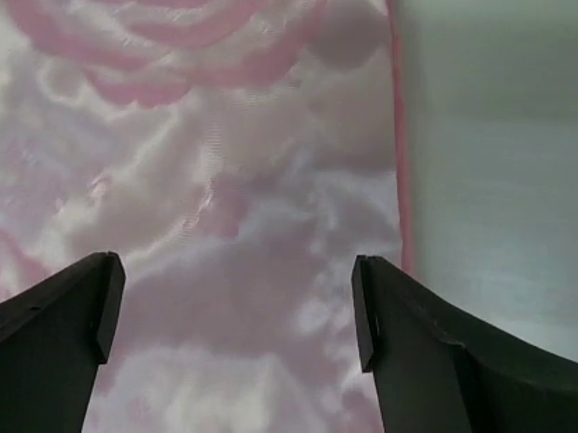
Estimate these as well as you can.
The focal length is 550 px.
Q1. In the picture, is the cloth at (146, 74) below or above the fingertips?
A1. Above.

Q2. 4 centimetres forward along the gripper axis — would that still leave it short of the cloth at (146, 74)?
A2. Yes.

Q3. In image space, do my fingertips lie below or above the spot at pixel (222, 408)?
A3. Above.

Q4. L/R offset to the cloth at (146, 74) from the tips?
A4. 3.6 centimetres left.

